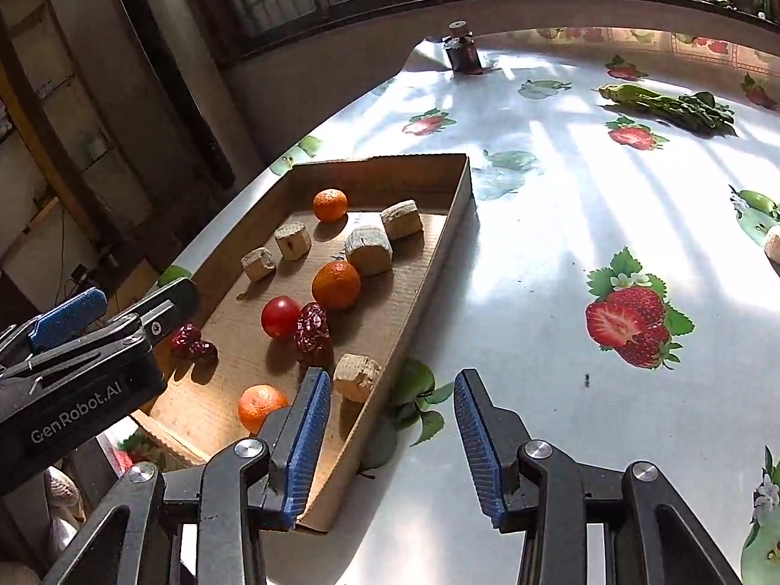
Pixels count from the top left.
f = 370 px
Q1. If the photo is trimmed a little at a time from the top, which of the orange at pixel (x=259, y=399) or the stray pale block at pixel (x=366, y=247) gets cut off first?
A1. the stray pale block

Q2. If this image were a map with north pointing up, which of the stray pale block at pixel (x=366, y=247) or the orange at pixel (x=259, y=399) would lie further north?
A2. the stray pale block

